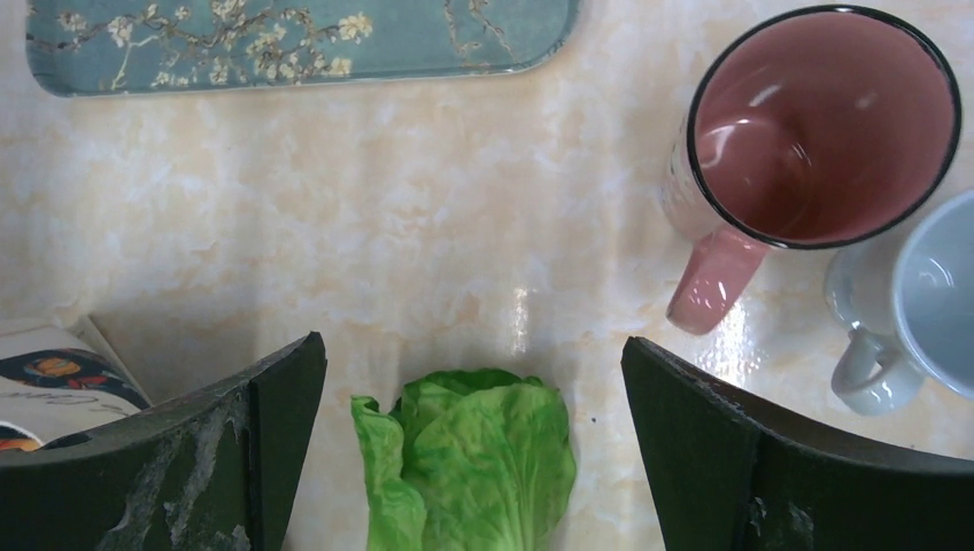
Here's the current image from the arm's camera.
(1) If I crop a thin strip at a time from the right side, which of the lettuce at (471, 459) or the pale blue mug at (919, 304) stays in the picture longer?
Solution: the lettuce
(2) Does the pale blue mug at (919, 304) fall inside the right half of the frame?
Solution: yes
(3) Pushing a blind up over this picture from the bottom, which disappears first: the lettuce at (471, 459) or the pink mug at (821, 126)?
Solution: the lettuce
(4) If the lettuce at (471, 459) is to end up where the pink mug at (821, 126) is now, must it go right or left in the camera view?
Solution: right
